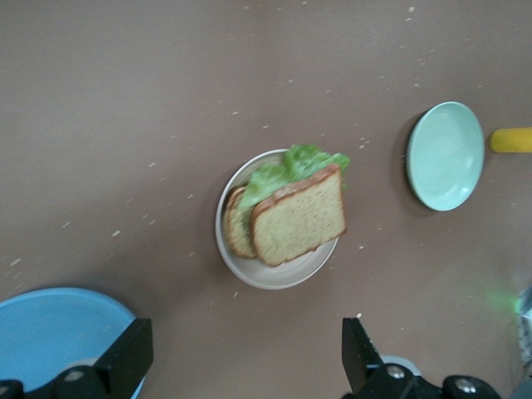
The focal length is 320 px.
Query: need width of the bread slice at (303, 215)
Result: It's about 14.3 cm across.
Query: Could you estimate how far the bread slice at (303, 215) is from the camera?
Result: I'd say 43.8 cm.
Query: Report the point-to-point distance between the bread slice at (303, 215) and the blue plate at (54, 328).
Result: My estimate is 32.7 cm.
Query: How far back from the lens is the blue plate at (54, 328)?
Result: Its depth is about 36.5 cm.
